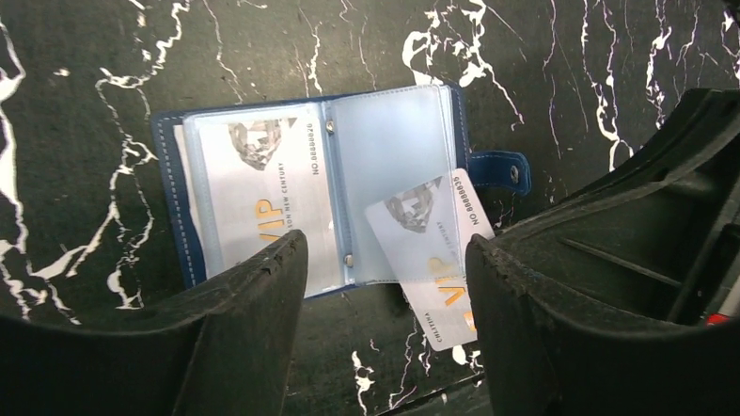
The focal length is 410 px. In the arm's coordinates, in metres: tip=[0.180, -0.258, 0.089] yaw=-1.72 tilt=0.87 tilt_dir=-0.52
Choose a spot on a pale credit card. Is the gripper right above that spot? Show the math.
Pale credit card: at (261, 152)
Spot straight below the gripper: (339, 220)
Error right in the picture ~ -0.037 m
Error up in the picture ~ 0.034 m
Picture right, in the arm's axes = (cos(yaw), sin(yaw)) = (cos(-1.72), sin(-1.72)) = (-0.149, -0.989)
Picture up, in the arm's axes = (-sin(yaw), cos(yaw)) = (0.989, -0.149)
Move = error right * picture right + error up * picture up = -0.037 * (-0.149, -0.989) + 0.034 * (0.989, -0.149) = (0.039, 0.032) m
Goal = tip + move = (0.180, -0.258) + (0.039, 0.032) = (0.219, -0.226) m
Length of the move = sqrt(0.039**2 + 0.032**2) = 0.050 m
Lined up (within 0.02 m)? 0.050 >= 0.02, so no
